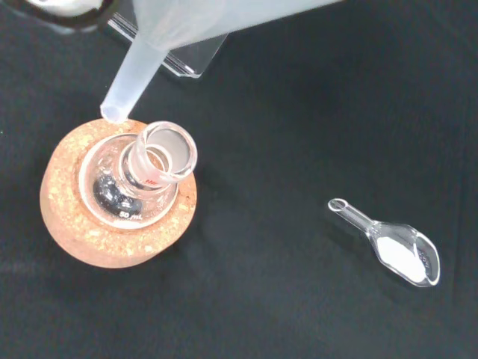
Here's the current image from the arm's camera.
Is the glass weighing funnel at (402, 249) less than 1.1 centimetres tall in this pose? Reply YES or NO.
NO
